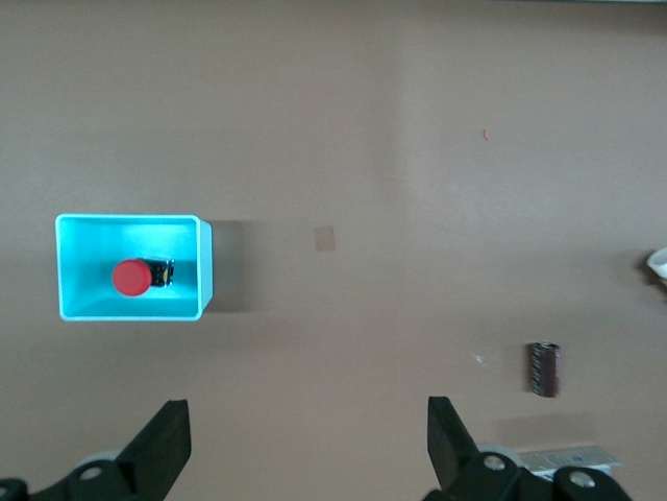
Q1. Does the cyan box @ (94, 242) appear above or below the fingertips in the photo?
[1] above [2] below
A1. [1]

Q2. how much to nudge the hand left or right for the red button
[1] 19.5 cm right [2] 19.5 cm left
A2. [2]

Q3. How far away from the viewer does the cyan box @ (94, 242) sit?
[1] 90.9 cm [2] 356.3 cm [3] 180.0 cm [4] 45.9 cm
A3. [4]

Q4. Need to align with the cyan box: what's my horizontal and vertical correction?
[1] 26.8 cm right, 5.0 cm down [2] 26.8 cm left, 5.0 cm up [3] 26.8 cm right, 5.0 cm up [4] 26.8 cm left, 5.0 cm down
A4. [2]

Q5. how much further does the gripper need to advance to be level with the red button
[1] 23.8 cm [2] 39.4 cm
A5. [1]

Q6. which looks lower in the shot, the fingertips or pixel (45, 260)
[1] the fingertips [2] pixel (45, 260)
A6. [1]

